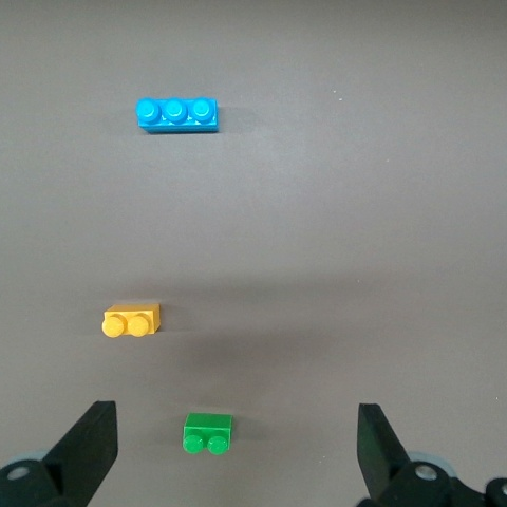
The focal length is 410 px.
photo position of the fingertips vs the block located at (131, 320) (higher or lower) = lower
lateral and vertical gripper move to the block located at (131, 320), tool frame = left: 15.6 cm, then down: 4.5 cm
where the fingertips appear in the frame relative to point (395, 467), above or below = above
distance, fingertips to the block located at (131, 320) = 37.6 cm
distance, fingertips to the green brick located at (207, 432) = 42.8 cm
